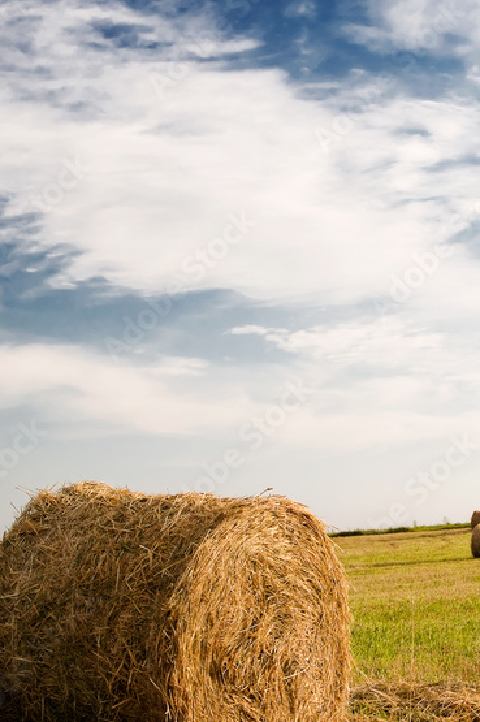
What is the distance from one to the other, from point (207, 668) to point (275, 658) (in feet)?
2.55

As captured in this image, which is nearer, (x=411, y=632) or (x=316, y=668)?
(x=316, y=668)

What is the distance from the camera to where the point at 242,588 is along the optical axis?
292 inches

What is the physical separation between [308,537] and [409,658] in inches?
120

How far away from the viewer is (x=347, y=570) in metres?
27.6

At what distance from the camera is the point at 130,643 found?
7.05 metres

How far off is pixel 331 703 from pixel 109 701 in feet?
6.32

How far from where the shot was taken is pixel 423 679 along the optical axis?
29.9 feet

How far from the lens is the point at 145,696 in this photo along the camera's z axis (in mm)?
6943

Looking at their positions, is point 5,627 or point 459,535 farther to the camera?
point 459,535

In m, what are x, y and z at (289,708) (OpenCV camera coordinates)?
(0.41, 2.77, 7.61)

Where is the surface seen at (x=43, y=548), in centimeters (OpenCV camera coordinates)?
(-162, 156, 793)

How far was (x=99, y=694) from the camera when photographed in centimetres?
723

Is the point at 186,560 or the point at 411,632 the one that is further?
the point at 411,632

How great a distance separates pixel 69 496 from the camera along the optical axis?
8.33 m

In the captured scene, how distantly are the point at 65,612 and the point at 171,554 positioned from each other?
43.2 inches

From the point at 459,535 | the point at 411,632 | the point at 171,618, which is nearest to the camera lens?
the point at 171,618

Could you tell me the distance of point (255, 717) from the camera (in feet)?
24.1

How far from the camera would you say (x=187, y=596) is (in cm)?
686

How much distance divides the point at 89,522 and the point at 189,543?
3.46 feet

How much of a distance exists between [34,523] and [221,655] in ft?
6.94

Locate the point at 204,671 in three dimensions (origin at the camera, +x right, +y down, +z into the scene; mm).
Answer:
(-249, 2283, 7014)

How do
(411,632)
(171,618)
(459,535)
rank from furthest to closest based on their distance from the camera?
1. (459,535)
2. (411,632)
3. (171,618)
